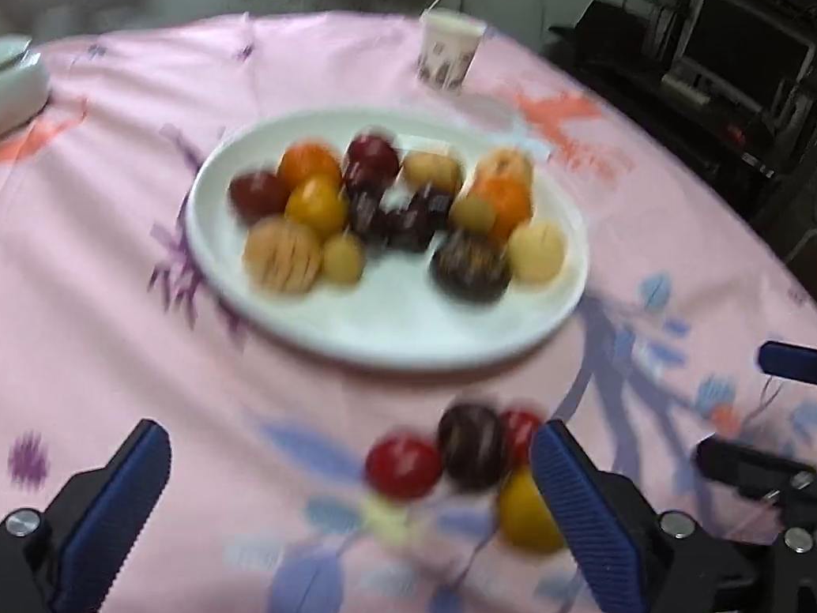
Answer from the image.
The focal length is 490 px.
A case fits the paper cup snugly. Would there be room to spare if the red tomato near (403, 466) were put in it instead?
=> yes
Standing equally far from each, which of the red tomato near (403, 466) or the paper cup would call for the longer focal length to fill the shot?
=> the red tomato
